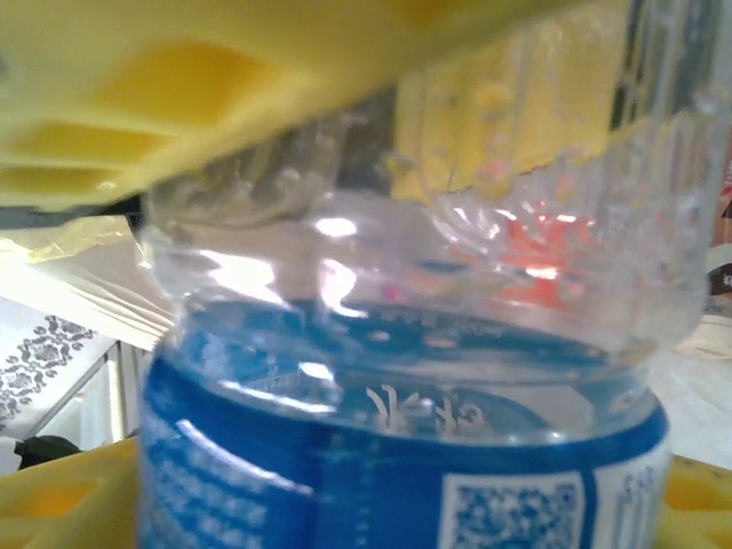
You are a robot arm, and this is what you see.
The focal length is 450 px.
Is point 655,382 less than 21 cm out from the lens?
nope
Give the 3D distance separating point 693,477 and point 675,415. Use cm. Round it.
About 23 cm apart.
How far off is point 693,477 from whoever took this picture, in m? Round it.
Its depth is about 0.07 m.
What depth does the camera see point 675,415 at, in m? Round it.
About 0.26 m.
